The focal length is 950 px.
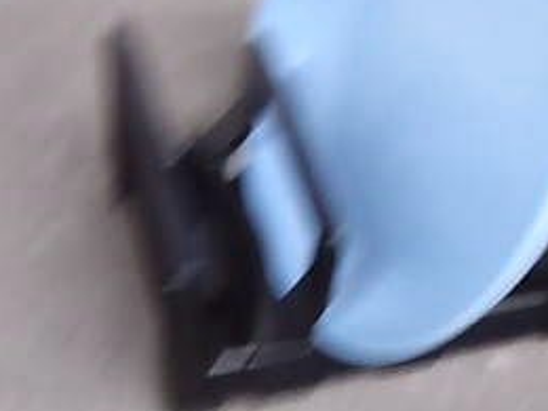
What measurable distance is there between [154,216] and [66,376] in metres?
0.084

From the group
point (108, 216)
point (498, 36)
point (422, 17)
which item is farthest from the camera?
point (108, 216)

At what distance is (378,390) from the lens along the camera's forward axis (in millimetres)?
364

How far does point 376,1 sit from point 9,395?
19.9cm

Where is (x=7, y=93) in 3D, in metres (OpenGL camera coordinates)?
(-0.115, 0.048, -0.462)

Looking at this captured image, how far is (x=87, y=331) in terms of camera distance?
37.6 cm

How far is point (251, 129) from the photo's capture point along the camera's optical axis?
398 mm

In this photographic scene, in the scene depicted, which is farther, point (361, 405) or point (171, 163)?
point (361, 405)

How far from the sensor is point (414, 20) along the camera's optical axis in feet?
1.187

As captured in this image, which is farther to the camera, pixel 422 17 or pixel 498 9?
pixel 422 17

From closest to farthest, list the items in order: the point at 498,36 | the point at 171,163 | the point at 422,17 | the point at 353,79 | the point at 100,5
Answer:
the point at 498,36 < the point at 171,163 < the point at 422,17 < the point at 353,79 < the point at 100,5

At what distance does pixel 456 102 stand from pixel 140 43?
209 mm

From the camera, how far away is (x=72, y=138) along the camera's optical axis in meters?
0.446

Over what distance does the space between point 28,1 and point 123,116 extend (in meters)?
0.183

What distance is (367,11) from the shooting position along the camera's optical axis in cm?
38.6

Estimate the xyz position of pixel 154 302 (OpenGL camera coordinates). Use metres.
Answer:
(-0.046, -0.038, -0.388)

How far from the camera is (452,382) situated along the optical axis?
36.8cm

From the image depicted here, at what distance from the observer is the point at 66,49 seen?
1.596 ft

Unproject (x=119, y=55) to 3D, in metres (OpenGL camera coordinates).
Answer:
(-0.054, 0.053, -0.367)

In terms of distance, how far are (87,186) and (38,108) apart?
0.052 meters

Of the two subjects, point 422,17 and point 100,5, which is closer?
point 422,17

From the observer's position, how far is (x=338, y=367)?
1.179 ft

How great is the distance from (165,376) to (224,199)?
83 millimetres
